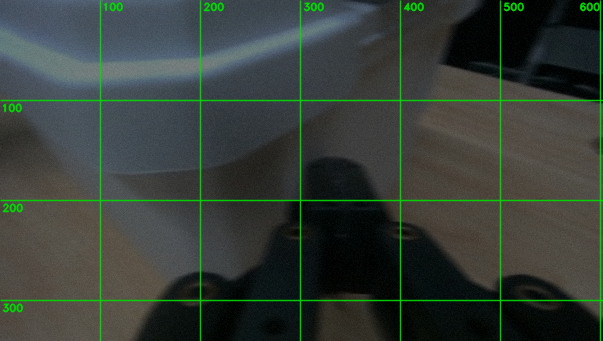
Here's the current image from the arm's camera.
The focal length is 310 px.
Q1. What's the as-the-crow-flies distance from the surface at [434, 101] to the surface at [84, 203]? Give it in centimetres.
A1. 31.5cm

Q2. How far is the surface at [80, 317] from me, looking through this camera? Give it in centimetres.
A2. 15.0cm

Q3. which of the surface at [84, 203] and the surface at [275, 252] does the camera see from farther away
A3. the surface at [84, 203]

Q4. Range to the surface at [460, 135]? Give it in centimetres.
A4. 26.6cm

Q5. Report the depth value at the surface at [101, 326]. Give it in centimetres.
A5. 14.7cm

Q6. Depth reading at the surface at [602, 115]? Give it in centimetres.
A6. 29.0cm

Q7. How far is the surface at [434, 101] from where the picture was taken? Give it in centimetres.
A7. 31.3cm

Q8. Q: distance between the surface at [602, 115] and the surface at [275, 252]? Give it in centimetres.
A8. 37.3cm

